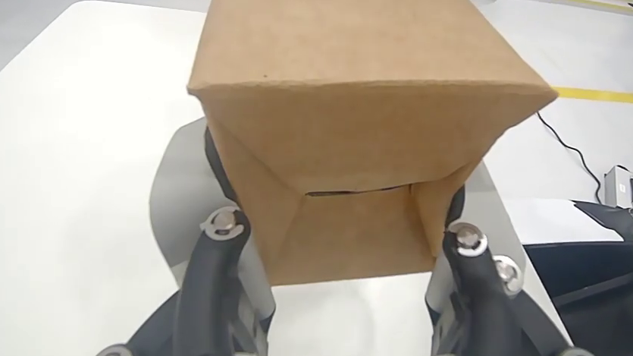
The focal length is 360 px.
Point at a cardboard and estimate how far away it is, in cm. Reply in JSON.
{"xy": [354, 93], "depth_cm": 7.3}
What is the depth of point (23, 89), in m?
0.405
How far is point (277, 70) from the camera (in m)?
0.072
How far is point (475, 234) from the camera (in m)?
0.092
